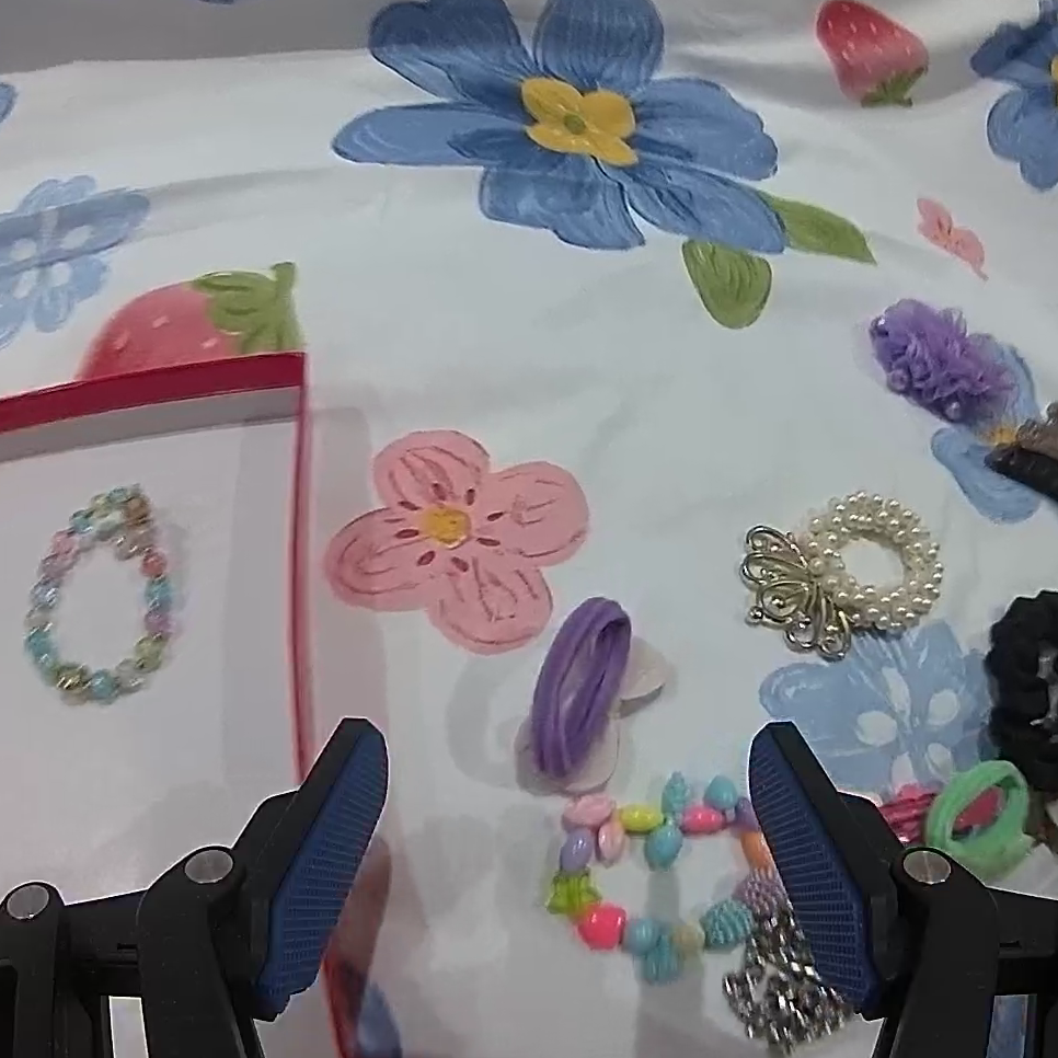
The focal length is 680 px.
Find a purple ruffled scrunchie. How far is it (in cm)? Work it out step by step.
Location: (577, 687)
Opposite edges: (548, 777), (607, 599)
Span in pixels = √((607 - 548)² + (777 - 599)²) = 188 px
Physical span ≈ 4.9 cm
Depth = focal length × physical span / span in pixels = 680 × 4.9 / 188 = 17.7 cm
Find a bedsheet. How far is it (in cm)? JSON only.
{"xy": [577, 172], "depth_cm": 32.4}
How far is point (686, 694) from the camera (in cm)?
19.3
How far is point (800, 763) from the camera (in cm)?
9.8
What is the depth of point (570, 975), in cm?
14.4
